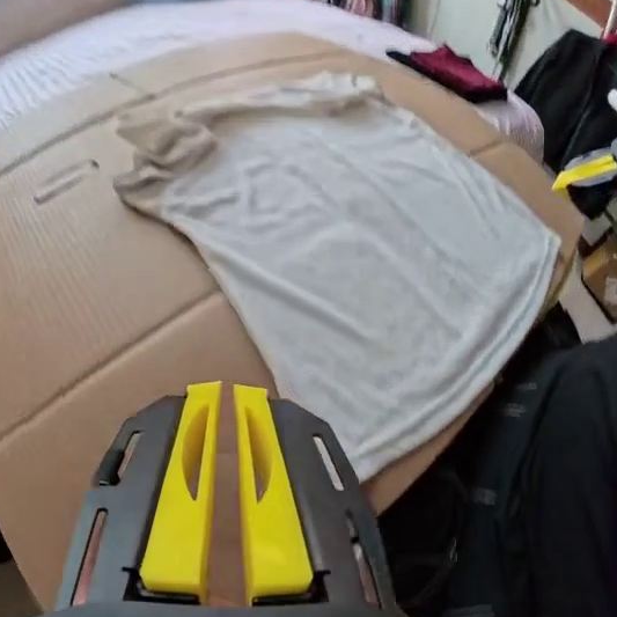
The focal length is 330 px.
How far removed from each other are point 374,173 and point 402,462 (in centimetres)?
39.7

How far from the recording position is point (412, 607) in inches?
10.86

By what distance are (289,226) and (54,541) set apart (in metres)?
0.418

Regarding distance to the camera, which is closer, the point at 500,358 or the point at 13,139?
the point at 500,358

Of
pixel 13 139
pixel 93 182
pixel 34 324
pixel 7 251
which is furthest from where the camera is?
pixel 13 139

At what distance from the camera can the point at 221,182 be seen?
42.7 centimetres

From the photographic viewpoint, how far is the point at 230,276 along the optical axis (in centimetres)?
34.5

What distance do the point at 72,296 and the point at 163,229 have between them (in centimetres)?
13.7

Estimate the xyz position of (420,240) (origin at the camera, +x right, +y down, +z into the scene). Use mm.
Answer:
(149, -92, 432)

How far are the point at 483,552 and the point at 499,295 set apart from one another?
30.9 cm

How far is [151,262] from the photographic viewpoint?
1.126 ft

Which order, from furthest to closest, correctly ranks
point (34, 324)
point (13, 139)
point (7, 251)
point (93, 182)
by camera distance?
point (13, 139), point (93, 182), point (7, 251), point (34, 324)

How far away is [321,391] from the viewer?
299 millimetres

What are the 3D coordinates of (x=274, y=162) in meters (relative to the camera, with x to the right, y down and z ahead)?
(-0.038, -0.213, 0.464)

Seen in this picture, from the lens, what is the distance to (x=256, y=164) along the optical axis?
456 mm

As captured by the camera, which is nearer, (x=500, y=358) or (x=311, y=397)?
(x=311, y=397)

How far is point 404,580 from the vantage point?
0.893ft

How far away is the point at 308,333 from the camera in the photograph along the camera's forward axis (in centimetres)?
32.7

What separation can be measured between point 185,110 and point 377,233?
0.405 m

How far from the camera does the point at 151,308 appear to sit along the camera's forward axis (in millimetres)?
312

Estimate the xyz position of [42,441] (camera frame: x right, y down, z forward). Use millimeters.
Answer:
(-245, 115, 214)

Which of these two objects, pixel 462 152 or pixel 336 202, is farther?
pixel 462 152

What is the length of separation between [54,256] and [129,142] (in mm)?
252
